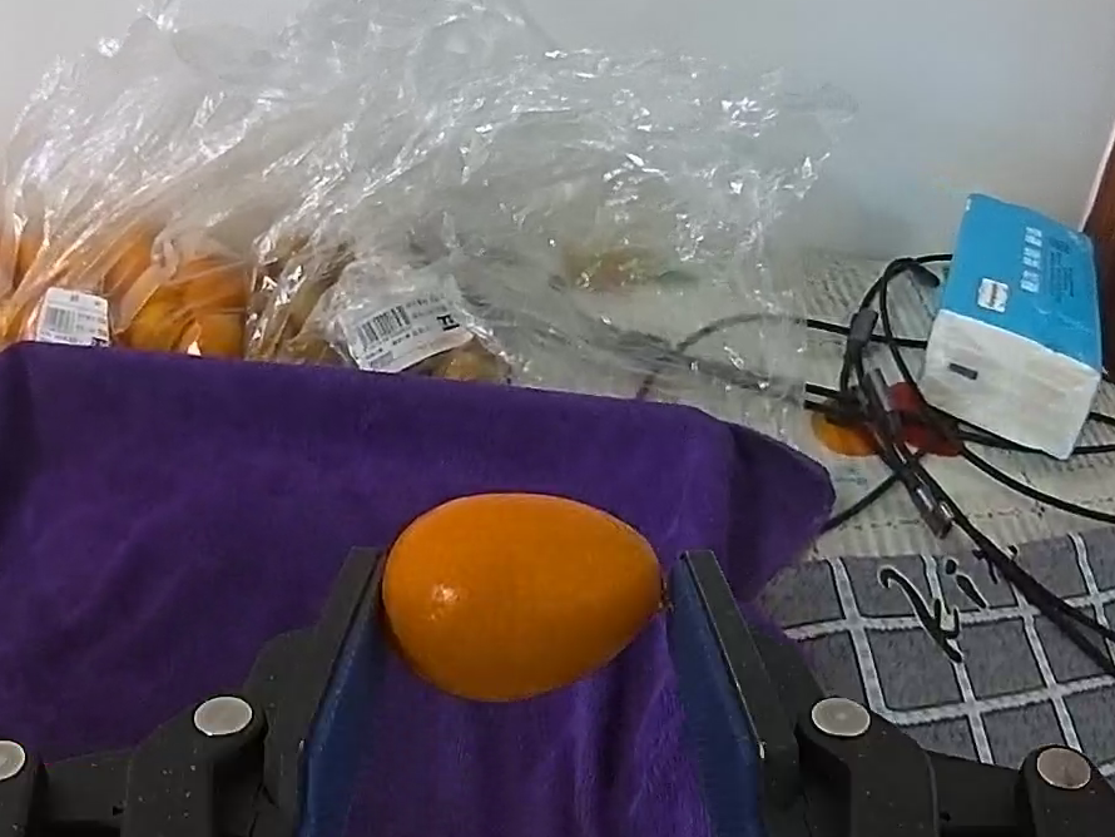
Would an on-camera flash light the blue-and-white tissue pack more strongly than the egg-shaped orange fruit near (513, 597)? no
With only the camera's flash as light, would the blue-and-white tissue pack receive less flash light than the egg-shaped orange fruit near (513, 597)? yes
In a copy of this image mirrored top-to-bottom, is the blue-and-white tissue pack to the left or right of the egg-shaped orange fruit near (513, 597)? right
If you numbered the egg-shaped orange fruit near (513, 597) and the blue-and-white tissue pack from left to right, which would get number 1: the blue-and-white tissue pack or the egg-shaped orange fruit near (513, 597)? the egg-shaped orange fruit
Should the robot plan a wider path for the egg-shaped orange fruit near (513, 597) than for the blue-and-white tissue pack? no
